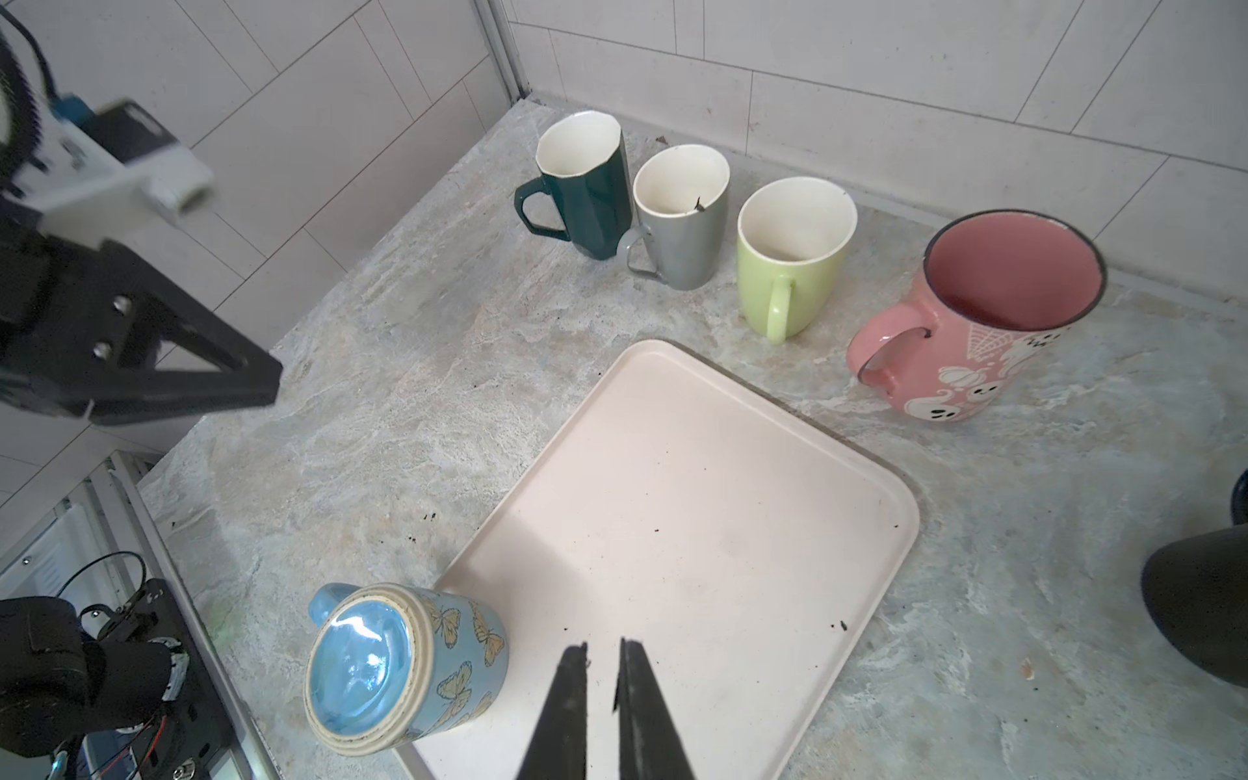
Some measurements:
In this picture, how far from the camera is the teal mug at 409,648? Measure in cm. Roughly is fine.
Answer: around 25 centimetres
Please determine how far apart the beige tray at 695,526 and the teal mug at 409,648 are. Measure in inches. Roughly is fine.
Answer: around 8 inches
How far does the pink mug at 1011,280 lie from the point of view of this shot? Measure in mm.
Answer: around 287 millimetres
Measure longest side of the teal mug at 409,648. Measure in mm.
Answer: around 130 millimetres
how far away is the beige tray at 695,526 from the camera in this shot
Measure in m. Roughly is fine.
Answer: around 0.35 metres
